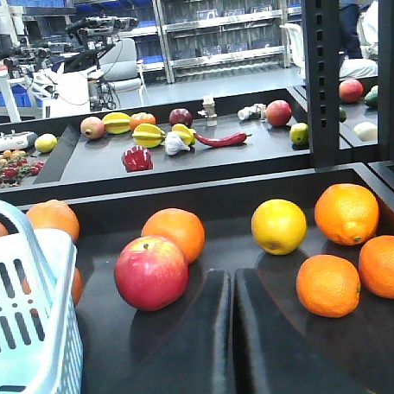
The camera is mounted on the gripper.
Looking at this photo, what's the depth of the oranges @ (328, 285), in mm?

It's roughly 480 mm from the lens.

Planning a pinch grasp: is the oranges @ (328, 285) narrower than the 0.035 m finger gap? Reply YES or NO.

NO

